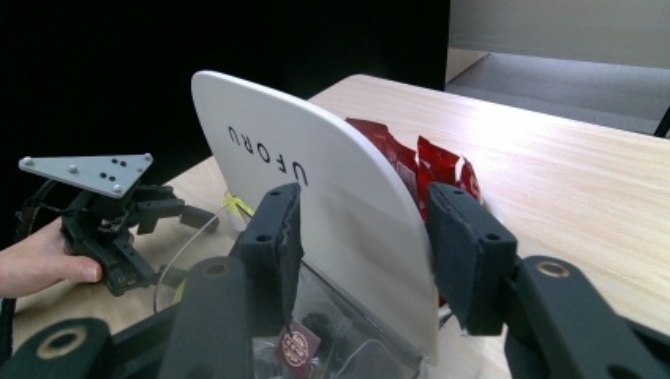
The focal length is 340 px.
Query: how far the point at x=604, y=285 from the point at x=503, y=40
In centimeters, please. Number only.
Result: 158.6
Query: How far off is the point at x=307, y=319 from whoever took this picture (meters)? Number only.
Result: 0.169
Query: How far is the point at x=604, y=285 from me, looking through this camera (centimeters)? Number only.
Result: 25.0
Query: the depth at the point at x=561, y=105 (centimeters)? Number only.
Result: 147.4
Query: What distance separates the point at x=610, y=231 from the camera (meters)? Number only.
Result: 0.281
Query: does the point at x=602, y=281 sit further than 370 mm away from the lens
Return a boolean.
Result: false
